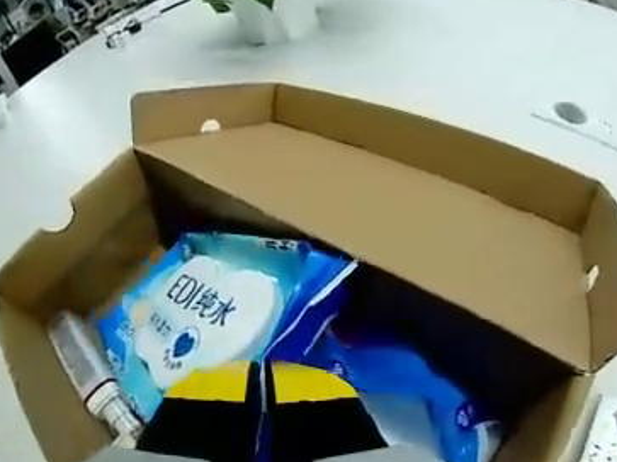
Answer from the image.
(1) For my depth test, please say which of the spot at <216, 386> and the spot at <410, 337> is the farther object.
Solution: The spot at <410, 337>.
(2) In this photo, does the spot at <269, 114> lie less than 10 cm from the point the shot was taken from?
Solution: Nope.
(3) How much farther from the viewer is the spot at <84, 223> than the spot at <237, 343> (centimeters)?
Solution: Approximately 8 cm.
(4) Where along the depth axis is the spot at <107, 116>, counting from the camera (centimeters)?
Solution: Approximately 51 cm.
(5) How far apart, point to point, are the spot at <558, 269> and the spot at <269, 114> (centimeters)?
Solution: Approximately 28 cm.
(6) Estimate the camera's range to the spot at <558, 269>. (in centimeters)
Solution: Approximately 15 cm.
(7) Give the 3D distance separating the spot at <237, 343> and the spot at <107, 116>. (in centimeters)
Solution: Approximately 54 cm.
